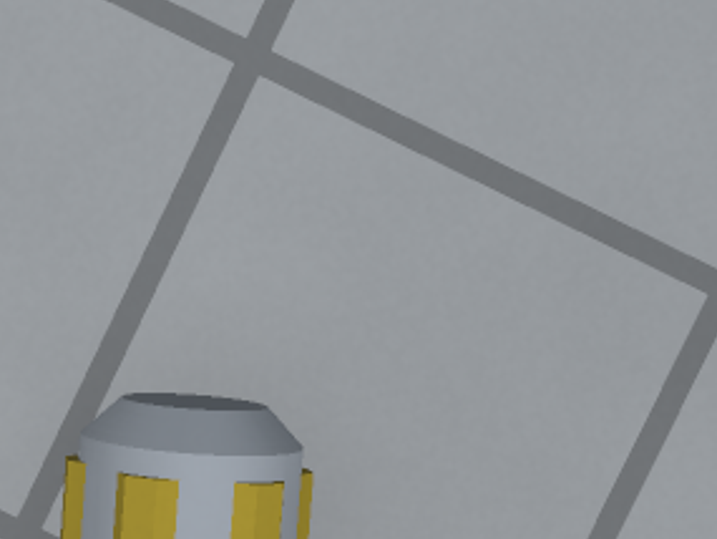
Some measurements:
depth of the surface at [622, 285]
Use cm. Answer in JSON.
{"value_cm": 14.3}
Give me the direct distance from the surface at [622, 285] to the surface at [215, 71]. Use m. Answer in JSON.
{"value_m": 0.039}
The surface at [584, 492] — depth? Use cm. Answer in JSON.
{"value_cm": 14.3}
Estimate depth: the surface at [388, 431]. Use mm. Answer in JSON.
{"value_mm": 141}
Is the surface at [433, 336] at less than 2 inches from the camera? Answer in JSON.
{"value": false}
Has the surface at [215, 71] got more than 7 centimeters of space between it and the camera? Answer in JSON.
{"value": true}
